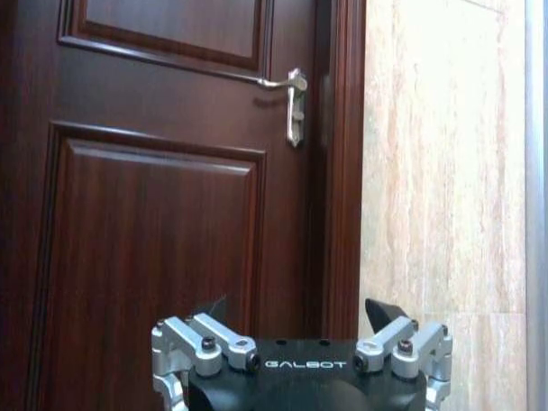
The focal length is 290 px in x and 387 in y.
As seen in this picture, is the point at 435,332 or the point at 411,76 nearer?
the point at 435,332

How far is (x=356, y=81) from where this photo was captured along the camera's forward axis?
63.1cm

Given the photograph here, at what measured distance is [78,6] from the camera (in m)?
0.626

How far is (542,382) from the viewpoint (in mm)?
666

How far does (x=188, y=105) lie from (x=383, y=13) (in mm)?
480

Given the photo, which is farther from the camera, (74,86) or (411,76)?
(411,76)

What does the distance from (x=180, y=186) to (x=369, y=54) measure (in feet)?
1.587

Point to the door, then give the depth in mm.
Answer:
(298, 308), 692 mm

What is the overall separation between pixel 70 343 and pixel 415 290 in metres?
0.731

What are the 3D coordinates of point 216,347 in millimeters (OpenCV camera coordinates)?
(-26, 49, 133)

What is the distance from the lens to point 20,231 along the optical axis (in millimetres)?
582

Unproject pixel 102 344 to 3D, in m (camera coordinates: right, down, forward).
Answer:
(-0.351, 0.215, 0.605)

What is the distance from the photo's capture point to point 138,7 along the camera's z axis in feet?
2.141

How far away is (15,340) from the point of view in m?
0.572

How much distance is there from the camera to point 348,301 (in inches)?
23.47

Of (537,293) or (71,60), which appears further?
(537,293)

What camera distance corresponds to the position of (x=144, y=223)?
63.4cm
